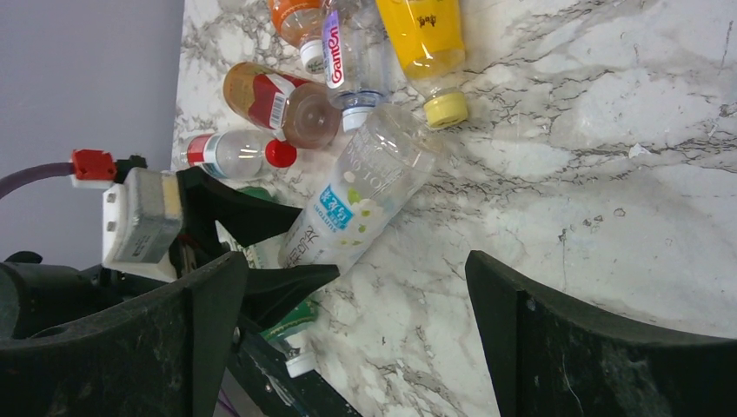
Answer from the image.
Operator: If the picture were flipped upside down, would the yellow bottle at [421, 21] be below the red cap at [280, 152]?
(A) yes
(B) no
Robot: A
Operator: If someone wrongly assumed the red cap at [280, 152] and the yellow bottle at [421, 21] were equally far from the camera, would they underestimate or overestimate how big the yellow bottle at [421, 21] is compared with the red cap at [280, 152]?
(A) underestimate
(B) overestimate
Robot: B
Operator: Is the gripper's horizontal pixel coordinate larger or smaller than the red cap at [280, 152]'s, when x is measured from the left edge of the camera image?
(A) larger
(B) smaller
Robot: A
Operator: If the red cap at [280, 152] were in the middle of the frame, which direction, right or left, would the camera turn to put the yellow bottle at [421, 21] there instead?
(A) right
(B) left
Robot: A
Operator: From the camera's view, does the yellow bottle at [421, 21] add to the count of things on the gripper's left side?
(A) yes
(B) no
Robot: B
